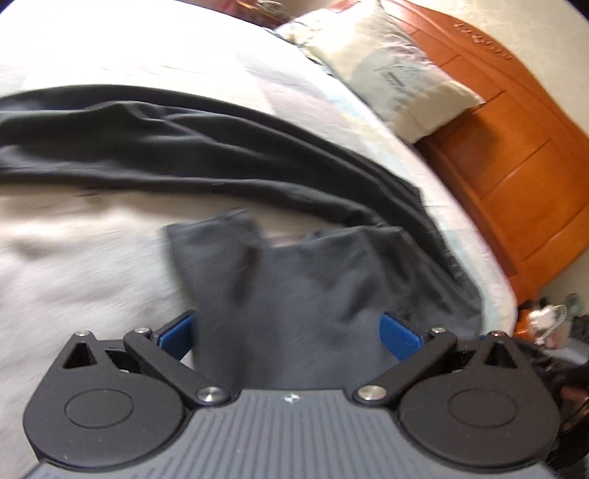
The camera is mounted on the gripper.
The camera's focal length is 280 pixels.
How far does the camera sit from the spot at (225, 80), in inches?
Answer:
About 14.3 in from the camera.
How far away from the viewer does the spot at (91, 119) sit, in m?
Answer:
0.157 m or so.
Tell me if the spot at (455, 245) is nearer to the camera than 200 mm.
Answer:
no
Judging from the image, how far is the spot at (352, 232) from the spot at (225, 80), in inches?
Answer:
Roughly 12.4 in.
